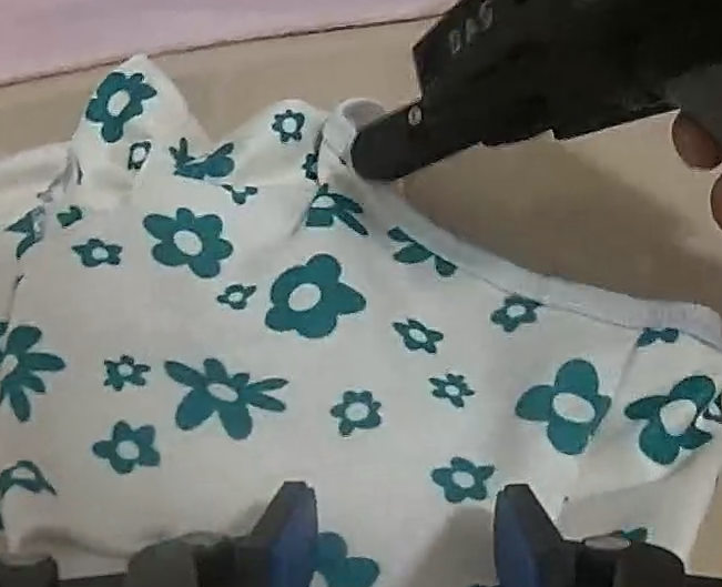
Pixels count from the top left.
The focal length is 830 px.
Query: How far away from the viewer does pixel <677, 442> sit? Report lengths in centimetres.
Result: 18.1 cm
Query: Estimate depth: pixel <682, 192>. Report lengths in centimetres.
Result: 33.3 cm
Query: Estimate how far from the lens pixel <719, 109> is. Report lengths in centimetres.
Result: 19.1 cm
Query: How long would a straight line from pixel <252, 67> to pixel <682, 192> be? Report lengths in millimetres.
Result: 238 mm
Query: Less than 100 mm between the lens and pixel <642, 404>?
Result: no
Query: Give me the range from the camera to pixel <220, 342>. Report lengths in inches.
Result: 8.4 in
